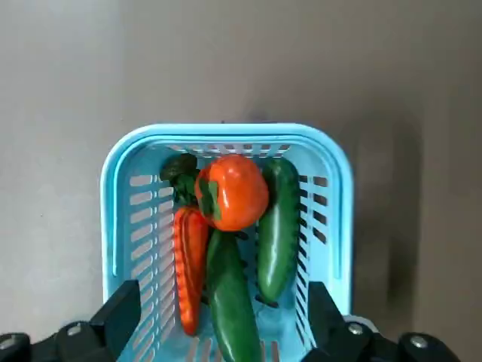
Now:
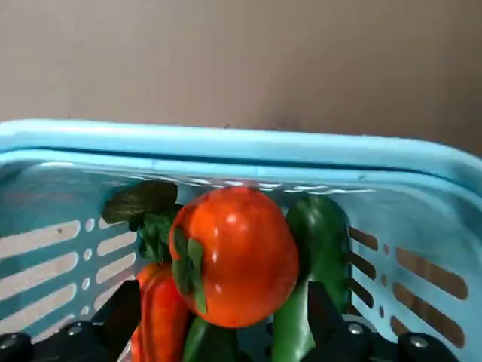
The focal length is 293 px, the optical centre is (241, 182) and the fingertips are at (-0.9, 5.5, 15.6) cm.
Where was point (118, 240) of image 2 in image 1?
[166, 191]
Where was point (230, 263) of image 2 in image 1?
[232, 193]
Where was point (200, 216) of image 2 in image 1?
[214, 170]
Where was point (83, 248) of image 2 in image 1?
[153, 190]
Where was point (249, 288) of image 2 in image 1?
[242, 205]
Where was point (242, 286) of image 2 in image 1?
[238, 204]
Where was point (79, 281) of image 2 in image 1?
[152, 207]
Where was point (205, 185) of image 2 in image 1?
[215, 154]
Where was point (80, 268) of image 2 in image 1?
[153, 201]
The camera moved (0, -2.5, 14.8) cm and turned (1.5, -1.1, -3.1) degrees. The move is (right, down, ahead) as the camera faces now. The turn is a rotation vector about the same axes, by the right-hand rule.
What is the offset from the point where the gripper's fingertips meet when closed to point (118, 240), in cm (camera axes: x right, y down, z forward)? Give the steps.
Same point in image 1: (166, 191)
Lens distortion: small
Corrected for the turn = (166, 191) rotated by (-1.5, 1.1, 3.1) degrees = (171, 195)
Parallax in x = 171 - 118 = 53 px
Pixels from centre = 171 - 241 = -70 px
Depth = (focal length * move right - pixels from centre * move ahead) / parallax = (293 * 0 - (-70) * 14.8) / 53 = (0 - (-1036)) / 53 = 1036 / 53 = 19.5 cm
Right of the camera = (x - centre x) * depth / focal length = (118 - 241) * 19.5 / 293 = -8.2 cm
Down from the camera = (y - centre y) * depth / focal length = (240 - 182) * 19.5 / 293 = 3.9 cm
From the fingertips = (right, down, depth) - fingertips = (-8.2, 3.9, 19.5) - (-0.9, 5.5, 15.6) = (-7.3, -1.6, 3.9) cm
Would closing now pinch that exact spot? no
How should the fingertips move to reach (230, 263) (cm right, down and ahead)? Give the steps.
Same point in image 1: (232, 193)
Lens distortion: small
Corrected for the turn = (232, 193) rotated by (-1.5, 1.1, 3.1) degrees = (237, 200)
Parallax in y = 200 - 263 = -63 px
Pixels from centre = 200 - 182 = 18 px
Depth = (focal length * move down - pixels from centre * move ahead) / parallax = (293 * (-2.5) - 18 * 14.8) / (-63) = (-732.5 - 266.4) / (-63) = -998.9 / (-63) = 15.9 cm
Right of the camera = (x - centre x) * depth / focal length = (230 - 241) * 15.9 / 293 = -0.6 cm
Down from the camera = (y - centre y) * depth / focal length = (263 - 182) * 15.9 / 293 = 4.4 cm
From the fingertips = (right, down, depth) - fingertips = (-0.6, 4.4, 15.9) - (-0.9, 5.5, 15.6) = (0.3, -1.1, 0.3) cm
Would closing now pinch that exact spot? maybe
